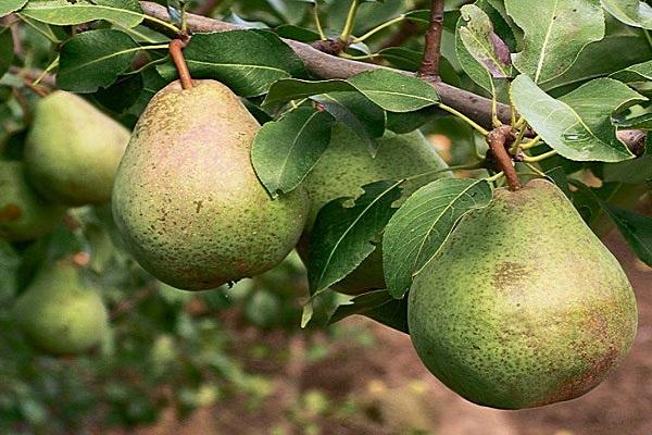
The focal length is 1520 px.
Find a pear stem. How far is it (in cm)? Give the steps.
Position in the image: (503, 154)
Opposite edges: (497, 128), (514, 190)
Size in pixels = sqrt((514 - 497)^2 + (190 - 128)^2) = 64 px
Real size: about 2.2 cm
Depth = focal length * real size / size in pixels = 1520 * 2.2 / 64 = 52.3 cm
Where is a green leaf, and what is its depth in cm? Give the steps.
Position in the image: (367, 86)
Opposite edges: (270, 90), (435, 90)
Size in pixels = 435 - 270 = 165 px
Real size: about 5.9 cm
Depth = focal length * real size / size in pixels = 1520 * 5.9 / 165 = 54.4 cm
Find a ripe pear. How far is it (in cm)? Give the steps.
Position in the image: (523, 303)
Opposite edges: (425, 364), (607, 251)
Size in pixels = sqrt((607 - 425)^2 + (364 - 251)^2) = 214 px
Real size: about 7.1 cm
Depth = focal length * real size / size in pixels = 1520 * 7.1 / 214 = 50.4 cm
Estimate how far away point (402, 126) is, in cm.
58.9
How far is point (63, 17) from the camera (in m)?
0.54
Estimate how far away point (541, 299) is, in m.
0.49
